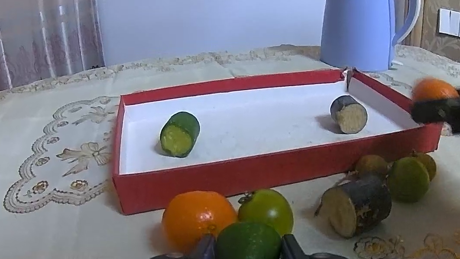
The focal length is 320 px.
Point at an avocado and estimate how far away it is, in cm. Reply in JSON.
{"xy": [248, 248], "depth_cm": 13.1}
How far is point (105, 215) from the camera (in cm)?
22.4
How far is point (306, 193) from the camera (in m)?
0.246
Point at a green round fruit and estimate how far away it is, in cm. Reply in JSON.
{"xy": [263, 205], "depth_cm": 18.9}
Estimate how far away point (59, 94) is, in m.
0.490
